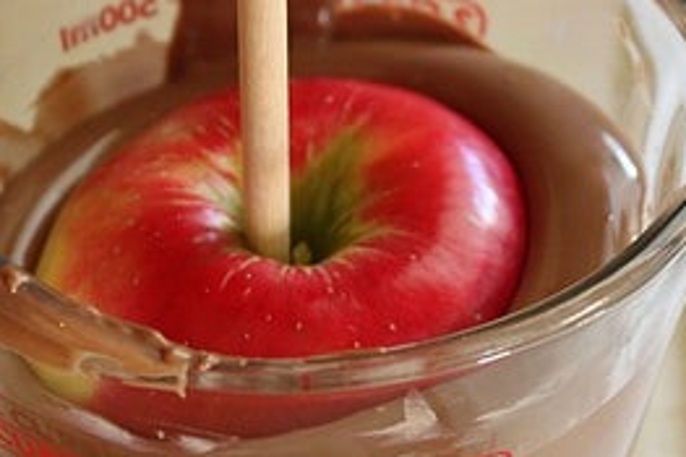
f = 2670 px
Quick one: the spot at pixel (129, 356) nearer the lens than the red apple? (Y/N)
=> Y
what depth is the spot at pixel (181, 142) at
(Unit: centimeters)
=> That's 42.2 cm.
If I'm looking through this camera, how far away is the spot at pixel (110, 424)? (Unit: centimeters)
=> About 37.0 cm.
Please report the distance between the lens and the spot at pixel (389, 364). (Unit: centimeters)
=> Somewhere near 35.4 cm.
What's the straight distance from the red apple at (350, 236) over to the spot at pixel (110, 424)? (Unit: centimeters)
=> Around 5.8 cm.
